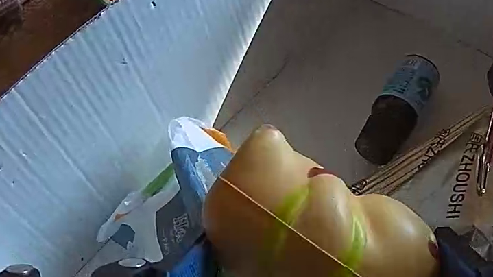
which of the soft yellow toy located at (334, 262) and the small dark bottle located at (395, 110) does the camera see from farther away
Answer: The small dark bottle.
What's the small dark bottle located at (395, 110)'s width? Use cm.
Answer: 2 cm.
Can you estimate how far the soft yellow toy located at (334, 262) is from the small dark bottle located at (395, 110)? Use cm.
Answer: 14 cm.
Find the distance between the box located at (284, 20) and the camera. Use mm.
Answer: 282 mm.
